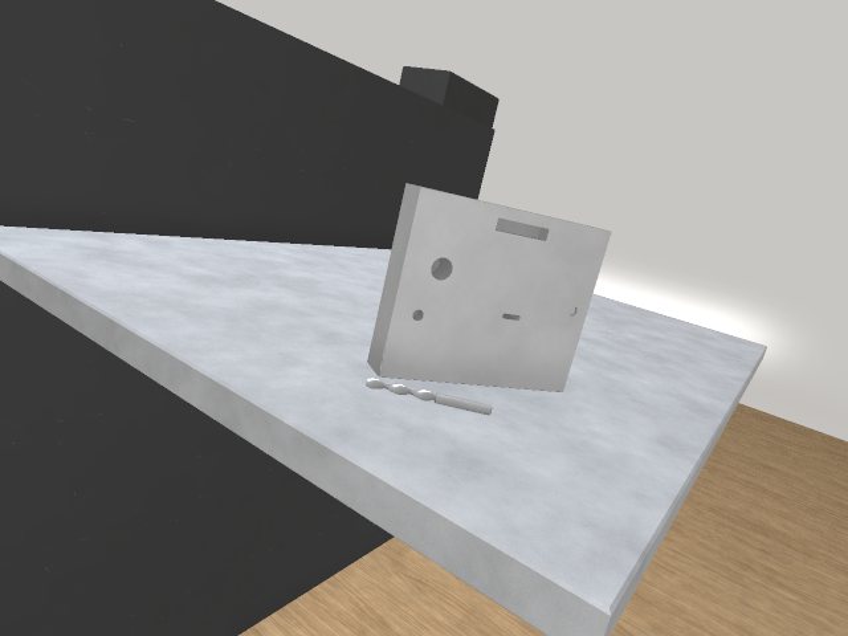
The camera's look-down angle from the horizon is 13°.
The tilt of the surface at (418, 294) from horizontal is 90°.
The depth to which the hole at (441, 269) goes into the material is 2.7 cm.
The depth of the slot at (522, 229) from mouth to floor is 1.3 cm.
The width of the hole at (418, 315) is 1.0 cm.
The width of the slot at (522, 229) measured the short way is 1.0 cm.
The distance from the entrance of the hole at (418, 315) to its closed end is 1.2 cm.
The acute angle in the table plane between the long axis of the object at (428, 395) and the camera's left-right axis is 2°.
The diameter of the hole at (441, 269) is 1.9 cm.
